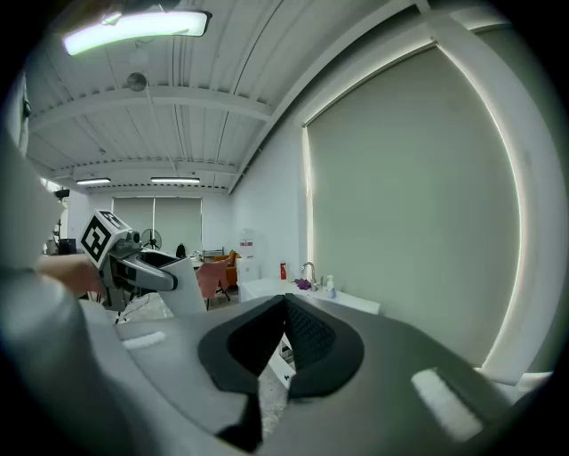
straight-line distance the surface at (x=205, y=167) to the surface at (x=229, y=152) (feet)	2.7
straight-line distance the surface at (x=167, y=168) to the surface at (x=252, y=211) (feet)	8.0
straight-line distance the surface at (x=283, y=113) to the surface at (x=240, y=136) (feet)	3.0
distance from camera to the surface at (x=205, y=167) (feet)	9.4
